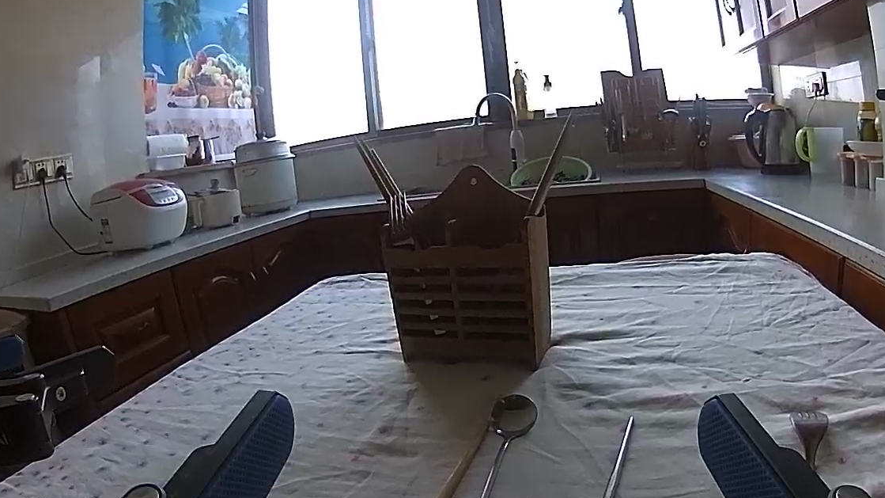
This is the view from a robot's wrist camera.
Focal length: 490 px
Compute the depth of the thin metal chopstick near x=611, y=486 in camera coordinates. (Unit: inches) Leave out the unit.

10.3

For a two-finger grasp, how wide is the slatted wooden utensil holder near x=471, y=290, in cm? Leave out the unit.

15.5

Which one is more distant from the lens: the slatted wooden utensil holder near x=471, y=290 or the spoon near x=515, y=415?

slatted wooden utensil holder

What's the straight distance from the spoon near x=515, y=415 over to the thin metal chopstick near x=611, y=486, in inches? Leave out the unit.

3.8

